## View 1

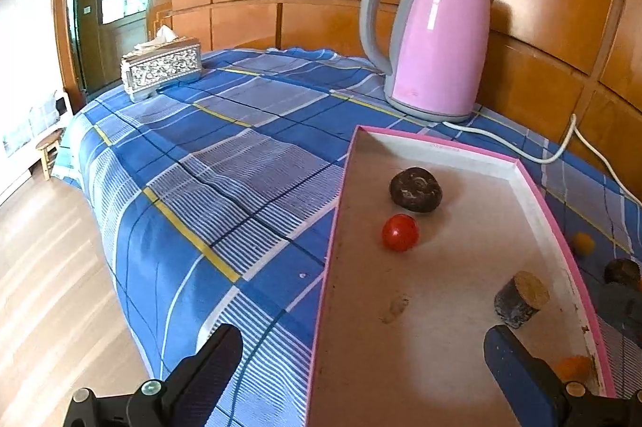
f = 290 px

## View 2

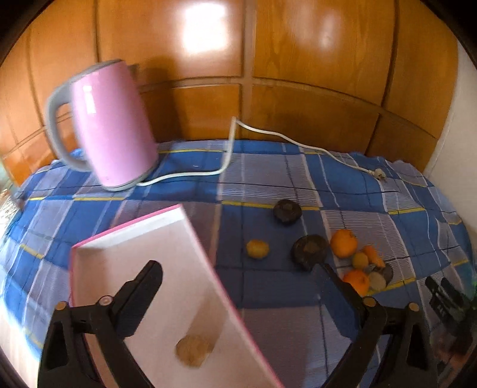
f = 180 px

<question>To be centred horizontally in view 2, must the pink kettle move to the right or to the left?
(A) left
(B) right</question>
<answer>(B) right</answer>
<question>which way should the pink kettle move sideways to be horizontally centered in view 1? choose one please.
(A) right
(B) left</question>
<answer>(B) left</answer>
